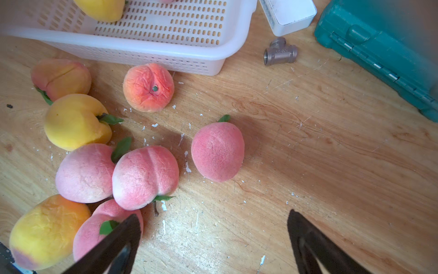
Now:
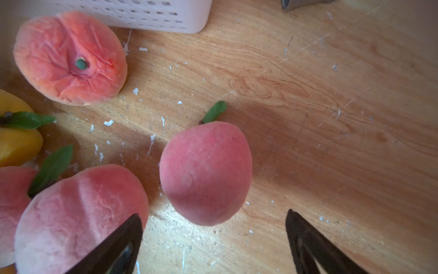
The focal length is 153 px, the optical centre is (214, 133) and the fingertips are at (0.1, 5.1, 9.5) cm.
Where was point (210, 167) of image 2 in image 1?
[221, 139]
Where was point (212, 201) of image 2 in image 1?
[221, 158]
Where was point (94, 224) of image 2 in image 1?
[156, 170]
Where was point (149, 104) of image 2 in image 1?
[182, 115]
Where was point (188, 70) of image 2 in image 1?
[207, 96]
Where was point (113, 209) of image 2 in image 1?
[165, 165]
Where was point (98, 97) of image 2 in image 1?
[158, 106]
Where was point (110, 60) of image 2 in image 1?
[168, 87]
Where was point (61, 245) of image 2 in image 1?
[142, 175]
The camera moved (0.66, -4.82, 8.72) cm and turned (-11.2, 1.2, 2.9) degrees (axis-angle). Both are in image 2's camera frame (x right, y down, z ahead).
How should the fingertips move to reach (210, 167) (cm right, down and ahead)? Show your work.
In image 1: (221, 139)
Lens distortion: small
Without the rotation = (221, 139) rotated by (11.2, -1.2, -2.9) degrees = (217, 109)
Shift in y = 109 - 167 = -58 px
Pixels from centre = 109 - 133 = -24 px
Depth = (focal length × move down - pixels from centre × move ahead) / shift = (153 × (-4.82) - (-24) × 8.72) / (-58) = (-737.46 - (-209.28)) / (-58) = -528.18 / (-58) = 9.1 cm
Right of the camera ≈ -0.2 cm
Down from the camera ≈ 1.8 cm
Offset = (right, down, depth) - fingertips = (-0.2, 1.8, 9.1) - (0.1, 5.1, 9.5) = (-0.3, -3.3, -0.4) cm
Is that point where the fingertips would close? no
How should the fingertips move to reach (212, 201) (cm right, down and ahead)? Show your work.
In image 1: (221, 158)
Lens distortion: small
Without the rotation = (221, 158) rotated by (11.2, -1.2, -2.9) degrees = (218, 128)
Shift in y = 128 - 201 = -73 px
Pixels from centre = 128 - 133 = -5 px
Depth = (focal length × move down - pixels from centre × move ahead) / shift = (153 × (-4.82) - (-5) × 8.72) / (-73) = (-737.46 - (-43.6)) / (-73) = -693.86 / (-73) = 9.5 cm
Right of the camera ≈ -0.1 cm
Down from the camera ≈ 3.9 cm
Offset = (right, down, depth) - fingertips = (-0.1, 3.9, 9.5) - (0.1, 5.1, 9.5) = (-0.2, -1.2, 0.0) cm
Is that point where the fingertips would close? maybe
